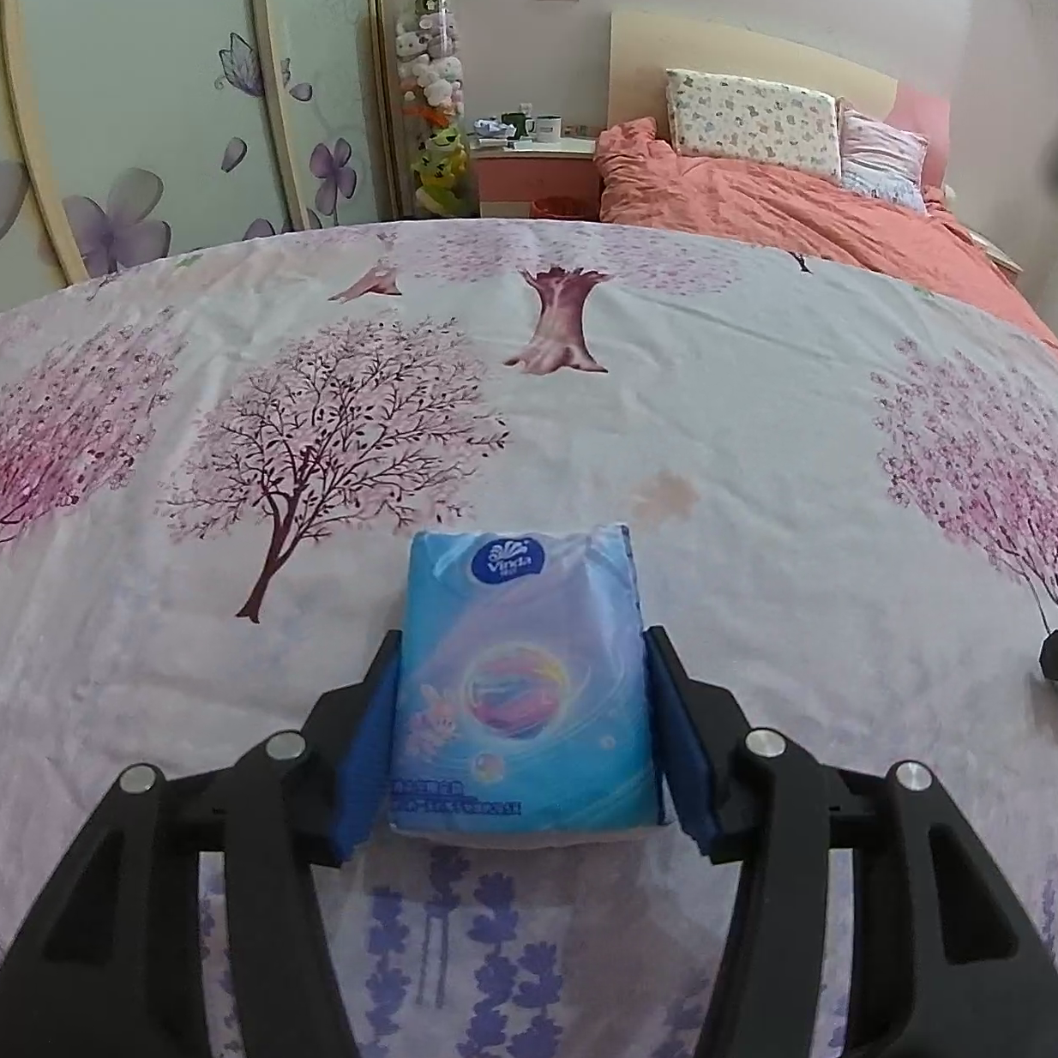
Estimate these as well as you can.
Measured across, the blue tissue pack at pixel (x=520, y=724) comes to 5 cm.
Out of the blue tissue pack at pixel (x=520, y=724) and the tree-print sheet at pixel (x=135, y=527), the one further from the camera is the tree-print sheet.
